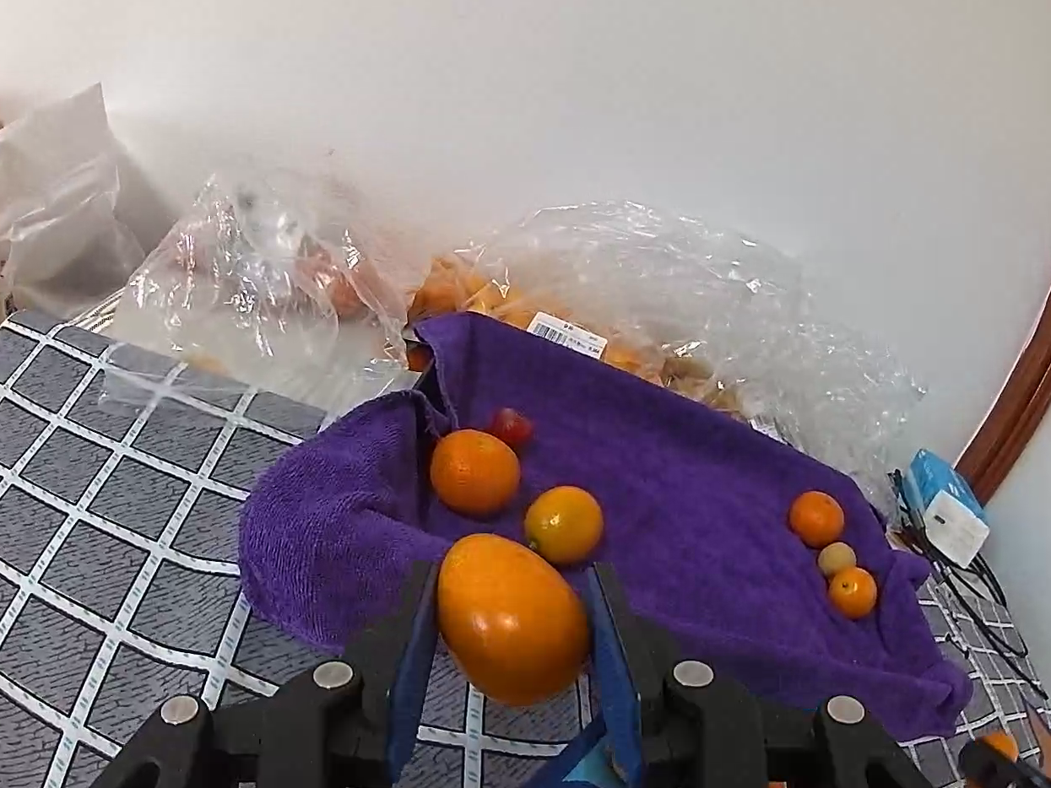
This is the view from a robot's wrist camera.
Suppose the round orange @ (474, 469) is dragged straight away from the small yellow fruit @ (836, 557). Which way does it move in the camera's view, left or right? Left
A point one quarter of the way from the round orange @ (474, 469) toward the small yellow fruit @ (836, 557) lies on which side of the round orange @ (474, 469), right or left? Right
